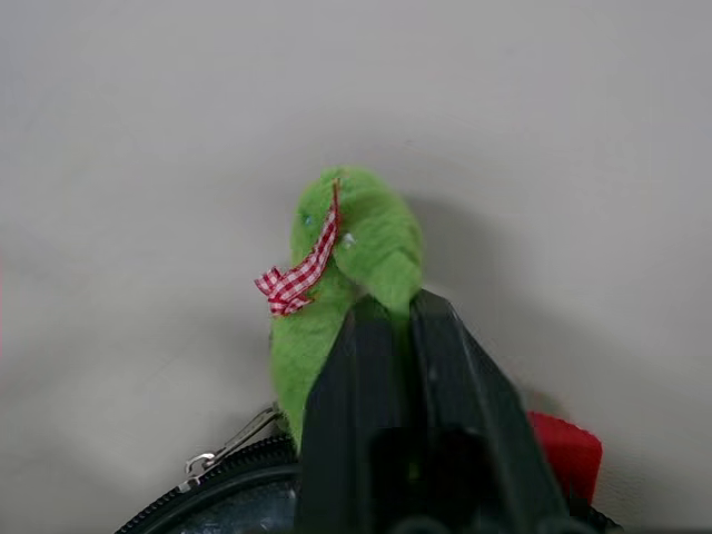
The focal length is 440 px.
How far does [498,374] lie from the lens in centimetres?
6.8

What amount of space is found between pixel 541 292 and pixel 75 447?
0.158 meters

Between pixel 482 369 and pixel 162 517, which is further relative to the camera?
pixel 162 517

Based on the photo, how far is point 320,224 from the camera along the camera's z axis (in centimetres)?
10.2

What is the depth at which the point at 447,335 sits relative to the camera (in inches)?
2.81

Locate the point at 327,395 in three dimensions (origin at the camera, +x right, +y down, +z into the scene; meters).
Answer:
(-0.003, 0.019, 0.066)

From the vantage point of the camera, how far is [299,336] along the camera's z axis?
0.097 meters

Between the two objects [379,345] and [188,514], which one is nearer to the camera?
[379,345]

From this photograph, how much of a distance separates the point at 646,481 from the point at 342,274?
0.288ft

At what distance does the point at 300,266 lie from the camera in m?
0.100

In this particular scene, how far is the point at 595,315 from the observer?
121 millimetres

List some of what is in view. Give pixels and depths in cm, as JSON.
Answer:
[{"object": "green plush charm", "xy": [339, 267], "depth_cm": 9.7}]

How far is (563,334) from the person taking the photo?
12.0 centimetres

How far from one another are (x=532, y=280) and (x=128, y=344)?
13.8 cm

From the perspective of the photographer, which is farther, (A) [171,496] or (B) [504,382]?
(A) [171,496]

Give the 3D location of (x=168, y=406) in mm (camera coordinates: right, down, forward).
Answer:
(-60, 46, 144)

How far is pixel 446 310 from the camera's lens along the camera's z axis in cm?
7.7
